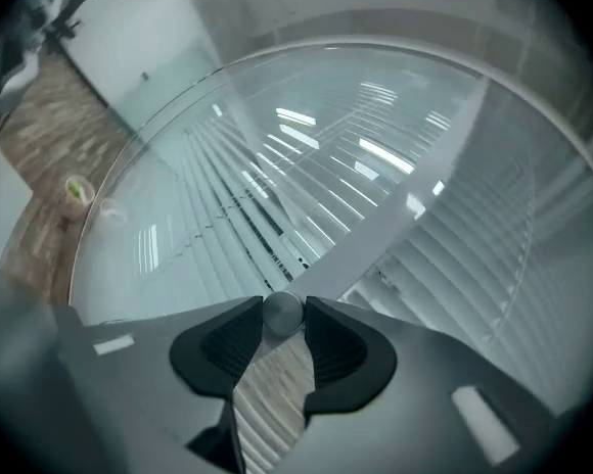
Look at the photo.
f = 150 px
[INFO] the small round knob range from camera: 10.9 cm
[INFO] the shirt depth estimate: no shirt visible
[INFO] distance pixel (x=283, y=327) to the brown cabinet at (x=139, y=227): no brown cabinet in view
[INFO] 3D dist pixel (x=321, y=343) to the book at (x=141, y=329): not in view
